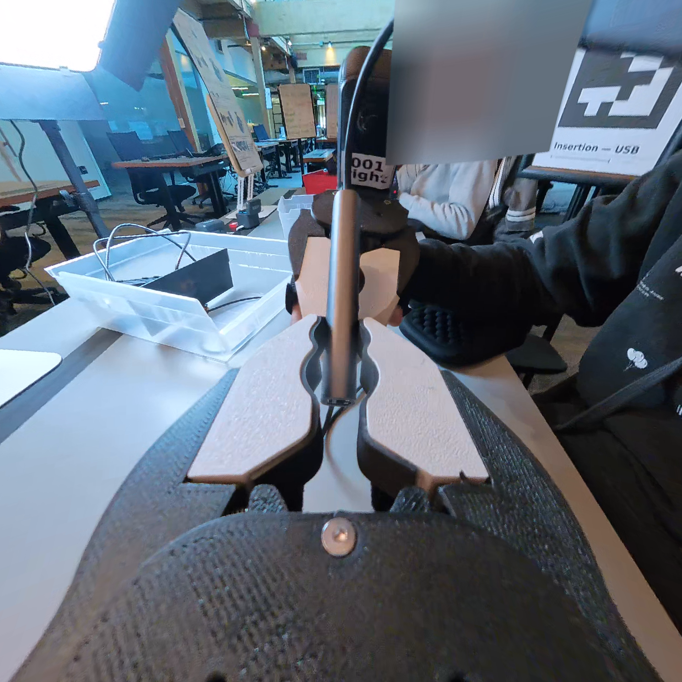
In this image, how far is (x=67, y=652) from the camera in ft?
0.133

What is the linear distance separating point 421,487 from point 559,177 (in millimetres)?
775

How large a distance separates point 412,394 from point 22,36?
80.7cm

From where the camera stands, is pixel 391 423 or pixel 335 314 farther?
pixel 335 314

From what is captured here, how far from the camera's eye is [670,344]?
8.82 inches

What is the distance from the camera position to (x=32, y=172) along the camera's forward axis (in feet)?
13.137

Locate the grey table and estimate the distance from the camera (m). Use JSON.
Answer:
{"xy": [111, 424], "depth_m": 0.309}

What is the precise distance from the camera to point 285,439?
2.81 inches

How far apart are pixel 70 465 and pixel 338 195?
0.344 m

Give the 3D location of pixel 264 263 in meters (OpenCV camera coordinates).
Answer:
(-0.137, -0.139, 0.510)

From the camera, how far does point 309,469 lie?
7.5 cm

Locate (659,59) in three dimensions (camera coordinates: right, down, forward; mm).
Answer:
(500, -441, 449)

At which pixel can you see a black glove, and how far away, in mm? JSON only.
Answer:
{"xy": [444, 333], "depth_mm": 392}

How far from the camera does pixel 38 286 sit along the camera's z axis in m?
2.231

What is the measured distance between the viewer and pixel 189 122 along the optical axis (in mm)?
4399

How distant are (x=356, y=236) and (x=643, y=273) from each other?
30.9 cm

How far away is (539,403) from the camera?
1.114 feet

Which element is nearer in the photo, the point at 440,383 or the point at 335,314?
the point at 440,383
